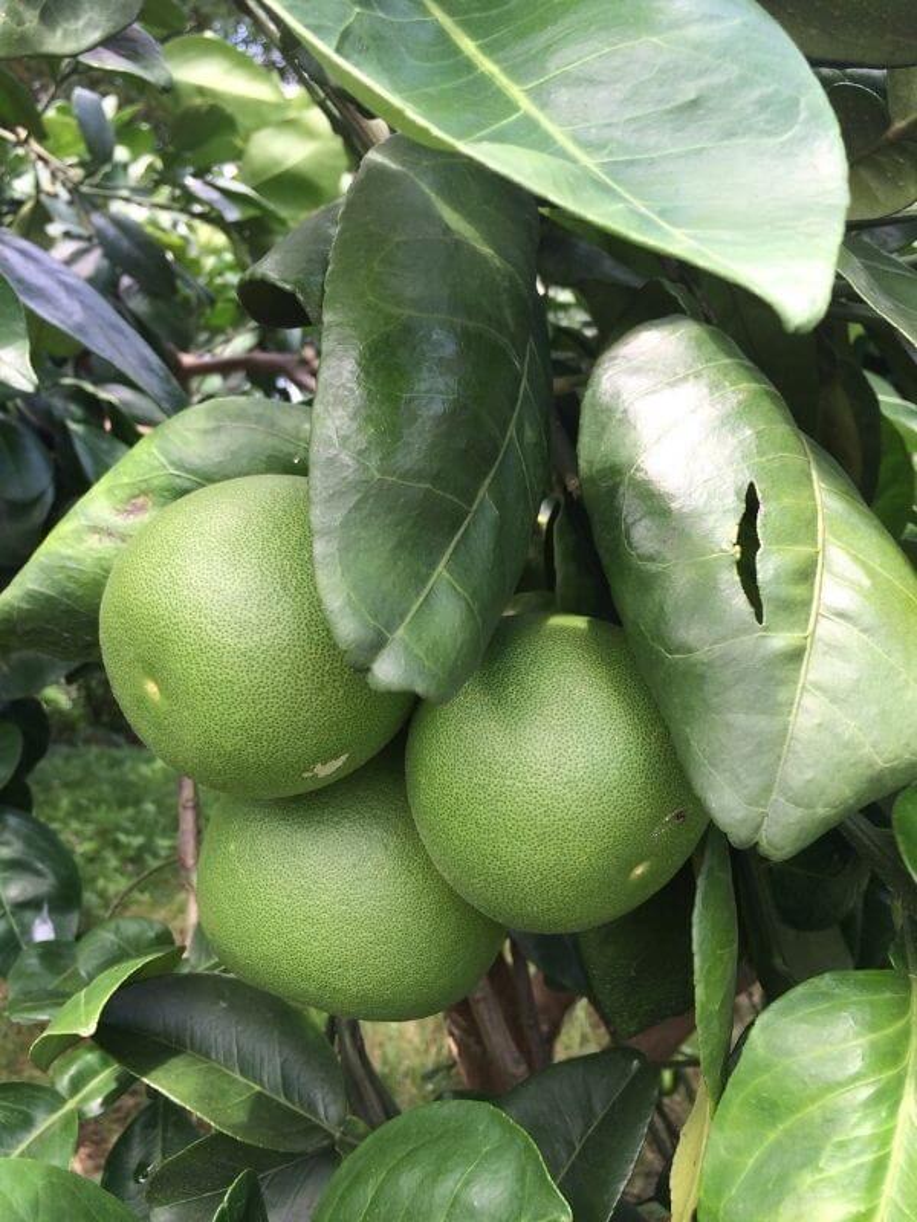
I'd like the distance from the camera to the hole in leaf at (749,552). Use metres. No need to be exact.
0.53 m.
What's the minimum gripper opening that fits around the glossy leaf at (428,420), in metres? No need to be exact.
About 0.07 m, judging by the image.
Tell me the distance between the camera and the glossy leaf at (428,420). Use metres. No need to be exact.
Roughly 0.53 m from the viewpoint.
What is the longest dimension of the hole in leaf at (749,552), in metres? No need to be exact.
About 0.04 m.
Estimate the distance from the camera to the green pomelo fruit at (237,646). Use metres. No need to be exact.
It's about 0.57 m away.
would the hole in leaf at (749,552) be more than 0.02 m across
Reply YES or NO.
NO.
